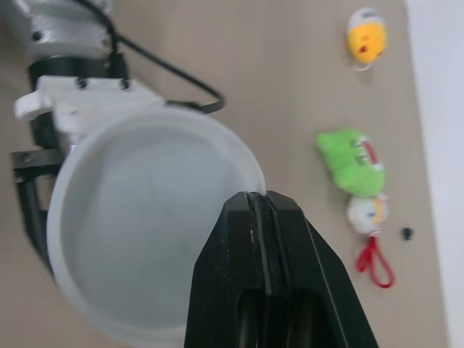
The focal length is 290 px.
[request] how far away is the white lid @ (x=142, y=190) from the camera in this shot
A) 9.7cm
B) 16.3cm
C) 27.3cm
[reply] A)
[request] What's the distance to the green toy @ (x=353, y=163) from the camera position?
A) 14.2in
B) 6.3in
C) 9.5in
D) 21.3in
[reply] A)
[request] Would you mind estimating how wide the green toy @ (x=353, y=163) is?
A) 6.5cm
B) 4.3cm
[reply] A)
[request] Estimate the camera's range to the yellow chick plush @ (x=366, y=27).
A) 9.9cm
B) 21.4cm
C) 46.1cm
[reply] C)
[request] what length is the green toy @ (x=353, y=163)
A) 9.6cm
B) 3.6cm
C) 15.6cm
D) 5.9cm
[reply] A)
